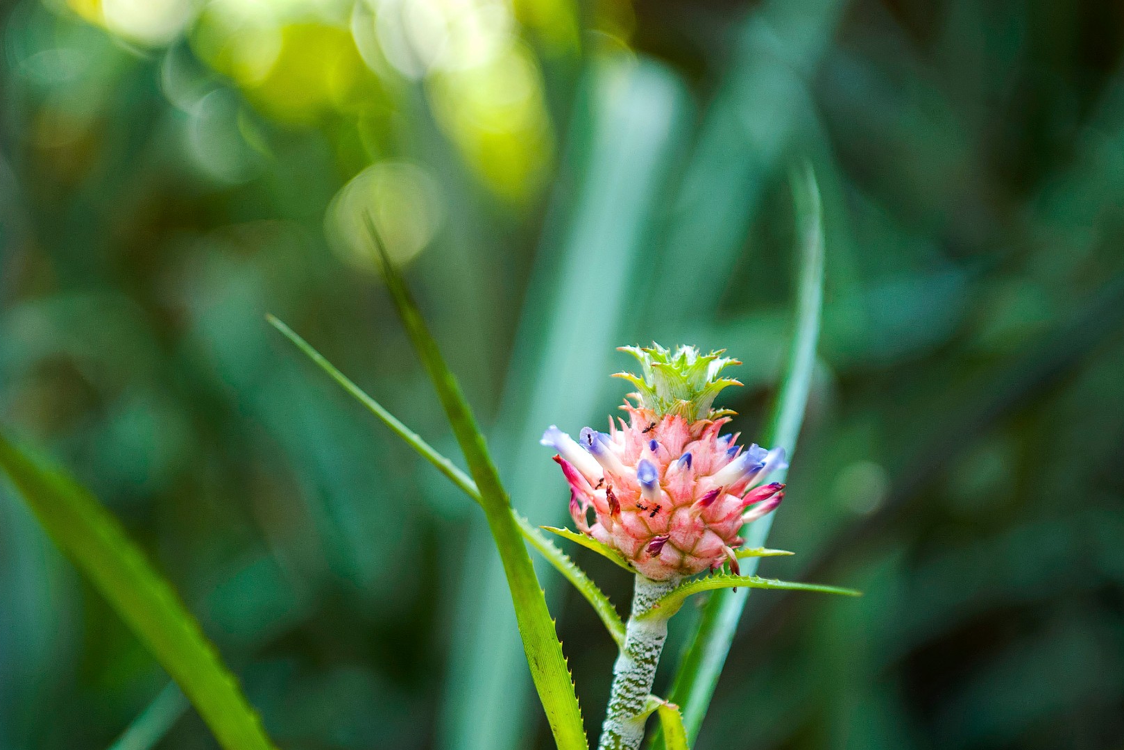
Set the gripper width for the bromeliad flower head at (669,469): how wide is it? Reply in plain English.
5.4 cm, roughly.
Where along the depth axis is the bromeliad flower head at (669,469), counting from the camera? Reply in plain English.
26.9 cm or so.
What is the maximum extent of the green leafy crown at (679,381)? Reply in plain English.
3.0 cm.
